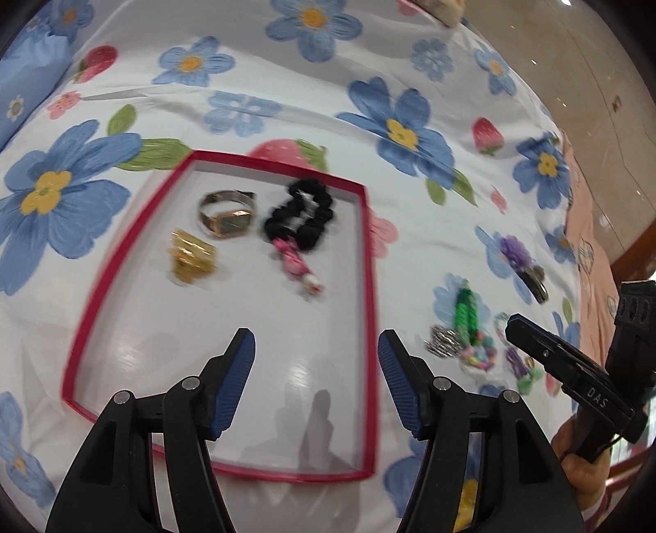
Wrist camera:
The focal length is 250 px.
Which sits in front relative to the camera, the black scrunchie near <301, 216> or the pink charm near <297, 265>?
Of the black scrunchie near <301, 216> and the pink charm near <297, 265>, the lower depth value goes to the pink charm.
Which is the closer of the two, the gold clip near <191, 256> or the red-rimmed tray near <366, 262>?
Measured from the camera, the closer of the gold clip near <191, 256> and the red-rimmed tray near <366, 262> is the gold clip.
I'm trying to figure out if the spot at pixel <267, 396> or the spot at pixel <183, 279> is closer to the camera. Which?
In the comparison between the spot at pixel <267, 396> and the spot at pixel <183, 279>, the closer to the camera is the spot at pixel <267, 396>.
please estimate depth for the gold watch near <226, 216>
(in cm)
By my estimate, the gold watch near <226, 216> is 21.3 cm from the camera.
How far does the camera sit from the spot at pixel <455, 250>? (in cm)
The depth of the spot at pixel <455, 250> is 31.8 cm.
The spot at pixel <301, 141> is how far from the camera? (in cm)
The camera depth at the spot at pixel <301, 141> is 32.8 cm.
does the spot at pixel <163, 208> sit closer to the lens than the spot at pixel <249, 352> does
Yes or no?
No
